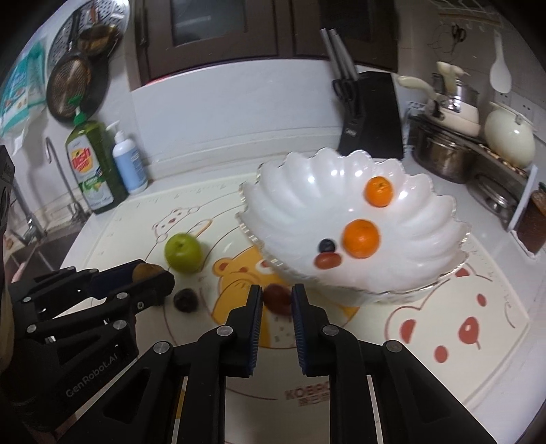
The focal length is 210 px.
how far is the dark plum @ [185, 300] from the dark red oval fruit @ [278, 301] in real life
Answer:
122 mm.
Camera distance of the dark red oval fruit @ [278, 301]?
Answer:
117 mm.
How much further away from here is the spot at pixel [263, 137] than the small red fruit @ [328, 260]?
Answer:
267 mm.
In terms of depth, which comes first from the camera: the spot at pixel [213, 287] or the dark plum @ [185, 300]?
Answer:
The dark plum @ [185, 300].
